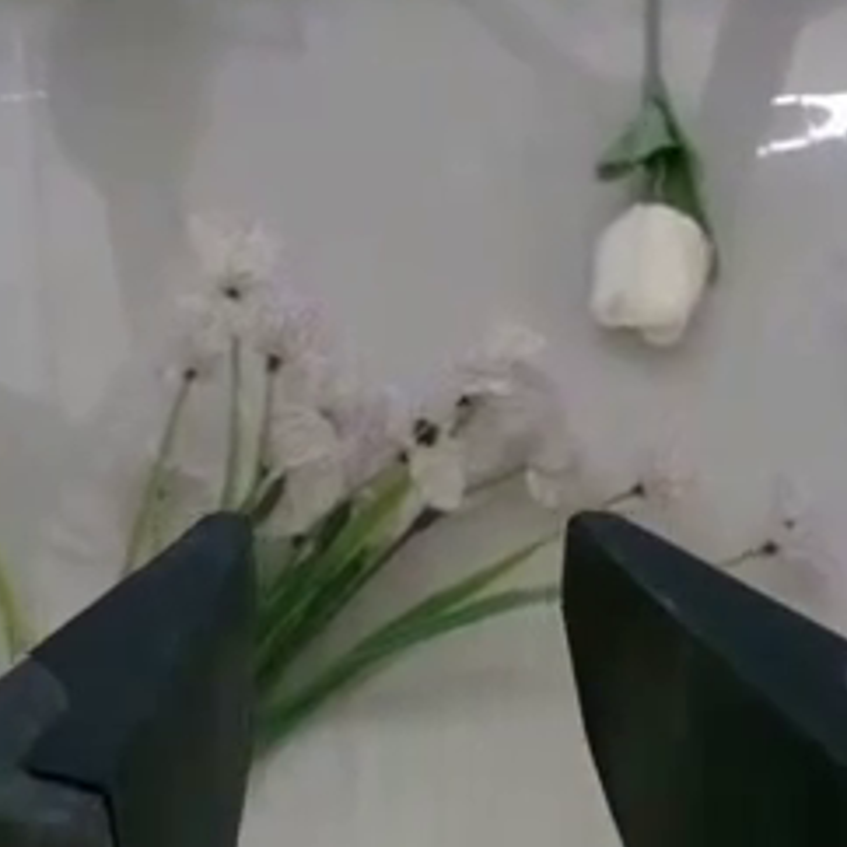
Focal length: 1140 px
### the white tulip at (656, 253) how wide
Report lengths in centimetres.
about 3.6 cm

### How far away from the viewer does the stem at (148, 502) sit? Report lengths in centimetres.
about 33.4 cm

